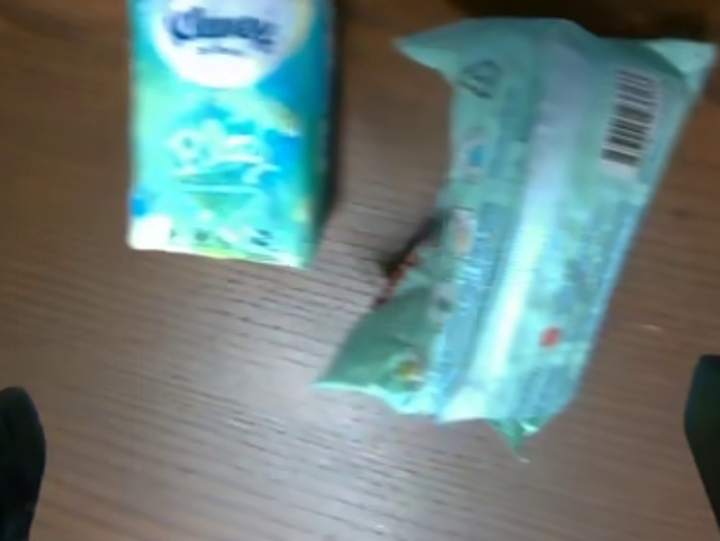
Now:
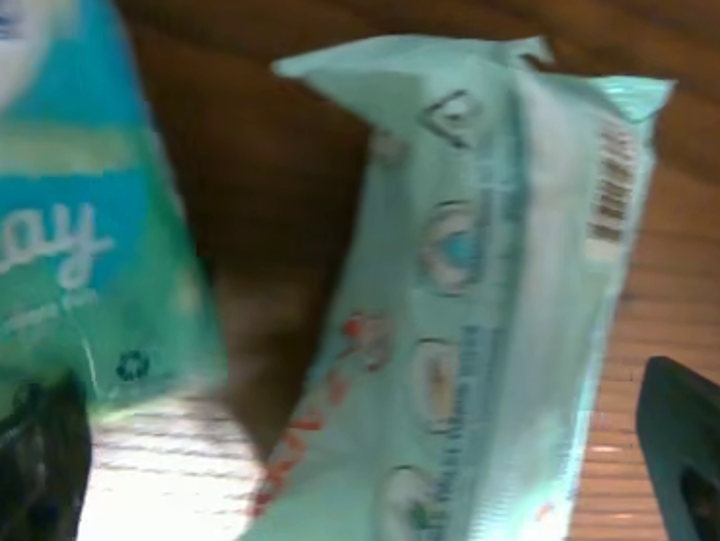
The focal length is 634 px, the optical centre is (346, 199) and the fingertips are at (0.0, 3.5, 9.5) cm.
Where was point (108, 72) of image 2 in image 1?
[309, 81]
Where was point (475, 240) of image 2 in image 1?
[492, 151]
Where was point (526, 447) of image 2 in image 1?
[529, 285]
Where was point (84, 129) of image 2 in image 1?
[287, 108]
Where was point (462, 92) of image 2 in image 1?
[489, 61]
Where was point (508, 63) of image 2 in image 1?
[544, 38]
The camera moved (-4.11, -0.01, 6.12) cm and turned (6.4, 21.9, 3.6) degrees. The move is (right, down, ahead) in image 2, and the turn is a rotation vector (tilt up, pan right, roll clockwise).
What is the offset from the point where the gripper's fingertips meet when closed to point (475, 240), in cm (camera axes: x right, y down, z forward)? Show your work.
In image 1: (492, 151)
Lens distortion: small
Corrected for the turn = (492, 151) rotated by (-6.4, -21.9, -3.6) degrees = (245, 222)
Shift in x = 245 - 475 = -230 px
Pixels from centre = 245 - 346 = -101 px
Depth = (focal length * move right - pixels from centre * move ahead) / shift = (634 * (-4.11) - (-101) * 6.12) / (-230) = (-2605.74 - (-618.12)) / (-230) = -1987.62 / (-230) = 8.6 cm
Right of the camera = (x - centre x) * depth / focal length = (475 - 346) * 8.6 / 634 = 1.7 cm
Down from the camera = (y - centre y) * depth / focal length = (240 - 199) * 8.6 / 634 = 0.6 cm
From the fingertips = (right, down, depth) - fingertips = (1.7, 0.6, 8.6) - (0.0, 3.5, 9.5) = (1.7, -2.9, -0.9) cm
Between the fingers? no
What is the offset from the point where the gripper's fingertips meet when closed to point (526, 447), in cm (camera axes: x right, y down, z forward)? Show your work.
In image 1: (529, 285)
Lens distortion: small
Corrected for the turn = (529, 285) rotated by (-6.4, -21.9, -3.6) degrees = (290, 351)
Shift in x = 290 - 526 = -236 px
Pixels from centre = 290 - 346 = -56 px
Depth = (focal length * move right - pixels from centre * move ahead) / shift = (634 * (-4.11) - (-56) * 6.12) / (-236) = (-2605.74 - (-342.72)) / (-236) = -2263.02 / (-236) = 9.6 cm
Right of the camera = (x - centre x) * depth / focal length = (526 - 346) * 9.6 / 634 = 2.7 cm
Down from the camera = (y - centre y) * depth / focal length = (447 - 199) * 9.6 / 634 = 3.8 cm
From the fingertips = (right, down, depth) - fingertips = (2.7, 3.8, 9.6) - (0.0, 3.5, 9.5) = (2.7, 0.3, 0.1) cm
Between the fingers? maybe
